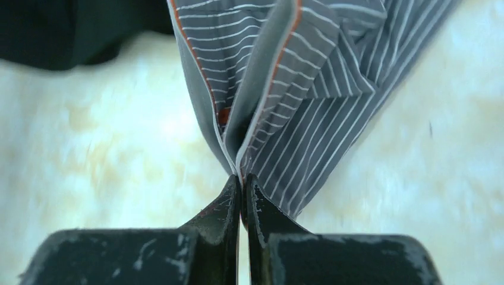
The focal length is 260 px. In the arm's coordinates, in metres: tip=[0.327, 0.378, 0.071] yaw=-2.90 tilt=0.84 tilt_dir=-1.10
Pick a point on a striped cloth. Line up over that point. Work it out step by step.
Striped cloth: pixel (296, 65)
Spot straight below the gripper: (262, 167)
Error right in the image ≈ 0.029 m
Error up in the image ≈ 0.063 m
Image right, in the arm's axes = (cos(yaw), sin(yaw)) = (cos(-2.90), sin(-2.90)) = (-0.971, -0.239)
Image up, in the arm's axes = (-sin(yaw), cos(yaw)) = (0.239, -0.971)
Move = error right × image right + error up × image up = 0.029 × (-0.971, -0.239) + 0.063 × (0.239, -0.971) = (-0.013, -0.068) m
Target = tip + move = (0.327, 0.378) + (-0.013, -0.068) = (0.314, 0.310) m
Distance to move = √((-0.013)² + (-0.068)²) = 0.069 m
Already lined up (within 0.02 m)? 0.069 ≥ 0.02, so no
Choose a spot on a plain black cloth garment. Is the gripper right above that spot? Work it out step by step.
Plain black cloth garment: pixel (62, 34)
Spot straight below the gripper: (262, 167)
Error right in the image ≈ -0.152 m
Error up in the image ≈ 0.101 m
Image right, in the arm's axes = (cos(yaw), sin(yaw)) = (cos(-2.90), sin(-2.90)) = (-0.971, -0.239)
Image up, in the arm's axes = (-sin(yaw), cos(yaw)) = (0.239, -0.971)
Move = error right × image right + error up × image up = -0.152 × (-0.971, -0.239) + 0.101 × (0.239, -0.971) = (0.172, -0.062) m
Target = tip + move = (0.327, 0.378) + (0.172, -0.062) = (0.499, 0.316) m
Distance to move = √(0.172² + (-0.062)²) = 0.183 m
Lined up (within 0.02 m)? 0.183 ≥ 0.02, so no
